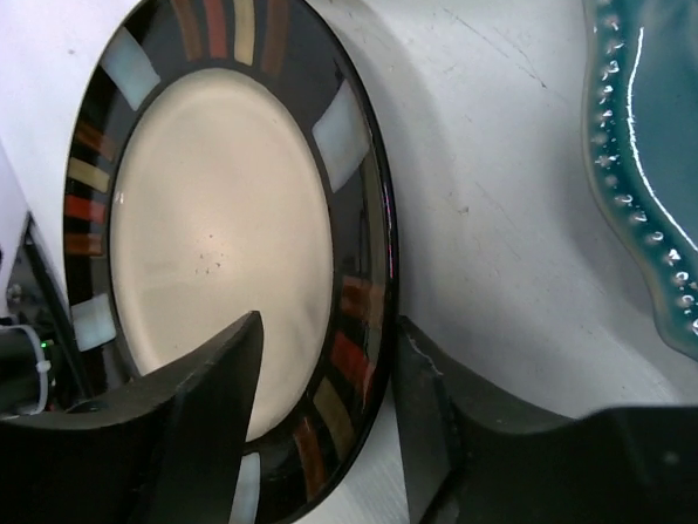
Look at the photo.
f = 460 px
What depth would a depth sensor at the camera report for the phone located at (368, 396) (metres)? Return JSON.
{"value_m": null}
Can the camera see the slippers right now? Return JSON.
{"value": false}
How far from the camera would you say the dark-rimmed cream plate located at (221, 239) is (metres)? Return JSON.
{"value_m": 0.194}
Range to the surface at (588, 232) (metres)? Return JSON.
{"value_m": 0.116}
